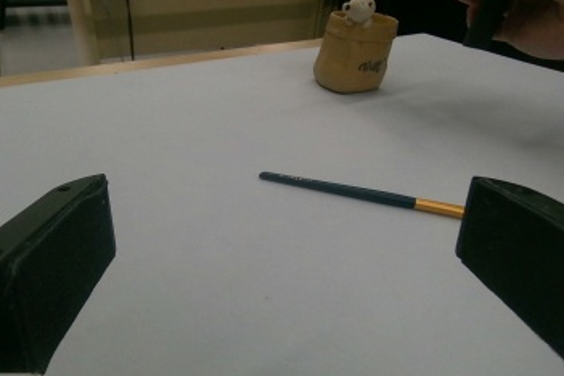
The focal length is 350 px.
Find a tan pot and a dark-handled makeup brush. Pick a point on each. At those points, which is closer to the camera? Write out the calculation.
Tan pot: at (349, 69), depth ≈ 38.7 cm
Dark-handled makeup brush: at (359, 193), depth ≈ 24.6 cm
Comparison: 24.6 < 38.7
Answer: dark-handled makeup brush
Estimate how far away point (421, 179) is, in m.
0.27
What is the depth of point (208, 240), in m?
0.21
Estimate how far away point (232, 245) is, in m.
0.21
